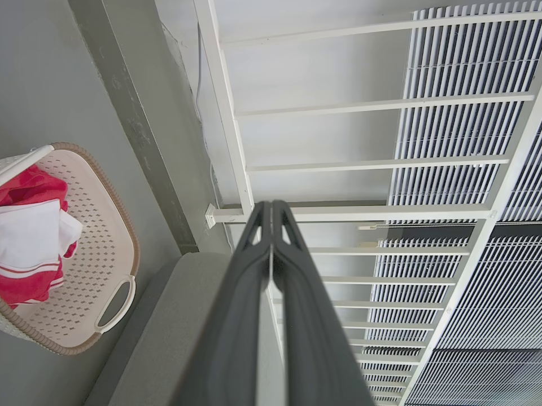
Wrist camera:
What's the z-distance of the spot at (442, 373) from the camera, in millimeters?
1664
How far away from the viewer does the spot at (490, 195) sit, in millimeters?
910
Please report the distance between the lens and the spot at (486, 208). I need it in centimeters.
93.2
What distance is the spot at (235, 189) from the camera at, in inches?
48.5
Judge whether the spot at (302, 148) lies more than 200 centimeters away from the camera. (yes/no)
no
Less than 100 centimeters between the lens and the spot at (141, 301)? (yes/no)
yes
